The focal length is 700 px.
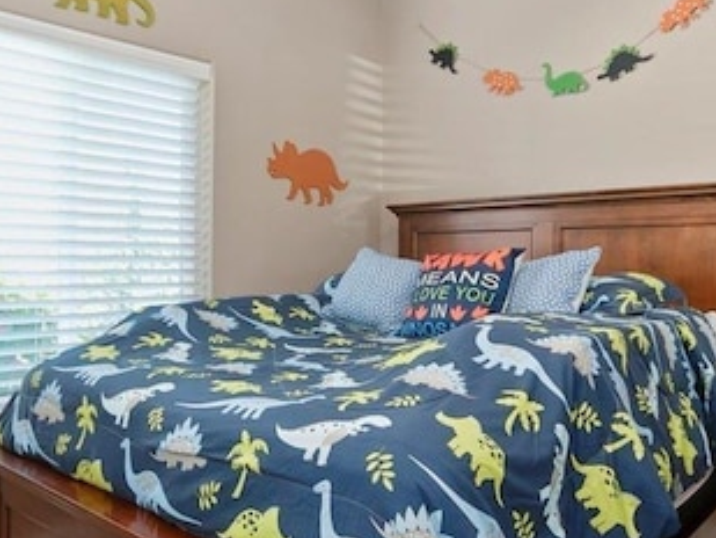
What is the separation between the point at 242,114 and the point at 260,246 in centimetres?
62

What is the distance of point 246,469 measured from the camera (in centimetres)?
129

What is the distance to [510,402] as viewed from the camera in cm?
132

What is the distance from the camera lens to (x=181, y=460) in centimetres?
142

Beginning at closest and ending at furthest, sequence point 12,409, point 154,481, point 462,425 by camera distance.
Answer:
point 462,425
point 154,481
point 12,409

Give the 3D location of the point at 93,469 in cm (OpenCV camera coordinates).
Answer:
(-64, 48, 165)

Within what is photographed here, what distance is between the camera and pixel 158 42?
9.28 feet

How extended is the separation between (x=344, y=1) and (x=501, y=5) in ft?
2.70

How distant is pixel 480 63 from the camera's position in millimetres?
3550

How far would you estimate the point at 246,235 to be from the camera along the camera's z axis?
3226 mm

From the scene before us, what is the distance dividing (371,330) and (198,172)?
1036mm

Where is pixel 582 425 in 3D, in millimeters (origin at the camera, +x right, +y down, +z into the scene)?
(440, 309, 1463)

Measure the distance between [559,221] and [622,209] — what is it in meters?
0.26

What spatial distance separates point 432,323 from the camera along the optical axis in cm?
262

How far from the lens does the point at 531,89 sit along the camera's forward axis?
338 centimetres

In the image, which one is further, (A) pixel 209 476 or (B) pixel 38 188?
(B) pixel 38 188

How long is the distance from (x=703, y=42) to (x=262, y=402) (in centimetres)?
243

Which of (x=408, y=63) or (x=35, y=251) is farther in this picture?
(x=408, y=63)

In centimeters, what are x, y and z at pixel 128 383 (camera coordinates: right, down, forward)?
(-57, 28, 169)

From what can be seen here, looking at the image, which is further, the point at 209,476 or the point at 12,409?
the point at 12,409

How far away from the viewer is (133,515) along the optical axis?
1.52 m

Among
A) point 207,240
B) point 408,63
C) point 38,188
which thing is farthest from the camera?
point 408,63

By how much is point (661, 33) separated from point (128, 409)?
2611 mm
